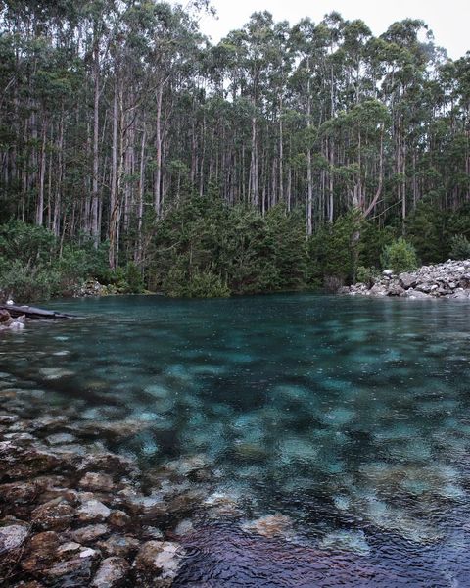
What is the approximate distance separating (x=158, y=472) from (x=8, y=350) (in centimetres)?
432

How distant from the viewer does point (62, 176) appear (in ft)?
88.0

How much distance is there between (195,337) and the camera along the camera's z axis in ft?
23.2

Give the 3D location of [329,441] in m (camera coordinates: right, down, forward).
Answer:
(0.59, 0.92, 2.83)

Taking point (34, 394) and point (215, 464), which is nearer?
point (215, 464)

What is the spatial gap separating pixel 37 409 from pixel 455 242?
27.7 m

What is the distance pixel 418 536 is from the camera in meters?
1.78

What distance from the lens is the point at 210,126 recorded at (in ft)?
131

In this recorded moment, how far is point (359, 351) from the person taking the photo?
19.4ft

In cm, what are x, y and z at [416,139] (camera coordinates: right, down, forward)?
(1655, -1405, 4112)

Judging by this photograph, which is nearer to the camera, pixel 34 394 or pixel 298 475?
pixel 298 475

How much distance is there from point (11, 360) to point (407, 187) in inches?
1727

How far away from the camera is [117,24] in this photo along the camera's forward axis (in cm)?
2419

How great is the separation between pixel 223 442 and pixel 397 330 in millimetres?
5801

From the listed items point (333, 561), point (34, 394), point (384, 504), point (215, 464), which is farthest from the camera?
point (34, 394)

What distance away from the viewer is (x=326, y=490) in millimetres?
2180

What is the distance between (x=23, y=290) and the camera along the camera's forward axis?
13.2m

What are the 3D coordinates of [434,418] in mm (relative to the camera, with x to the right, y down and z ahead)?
(1420, 890, 3217)

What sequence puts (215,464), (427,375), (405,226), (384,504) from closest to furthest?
(384,504)
(215,464)
(427,375)
(405,226)

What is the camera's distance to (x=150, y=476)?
2.31 meters

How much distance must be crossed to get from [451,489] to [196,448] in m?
1.39

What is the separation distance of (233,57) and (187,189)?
50.3ft

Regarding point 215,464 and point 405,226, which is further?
point 405,226
